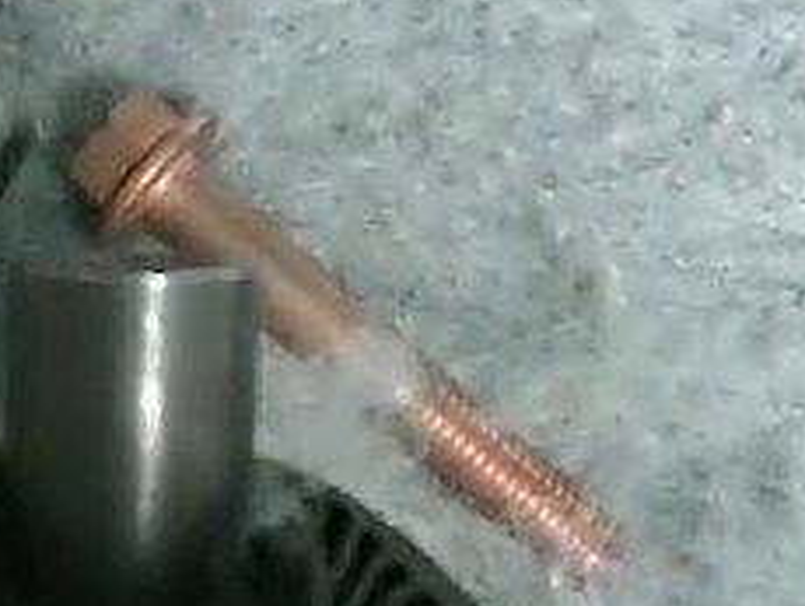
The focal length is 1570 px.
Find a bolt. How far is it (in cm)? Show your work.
Position in the image: (148, 176)
Endpoints: (106, 122), (526, 539)
Apparent size = √((526 − 106)² + (539 − 122)²) = 592 px
Physical size ≈ 6.3 cm
Depth = focal length × physical size ÷ apparent size = 1570 × 6.3 ÷ 592 = 16.7 cm
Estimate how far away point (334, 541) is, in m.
0.12
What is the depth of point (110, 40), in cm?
19.0
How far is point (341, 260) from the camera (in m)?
0.18
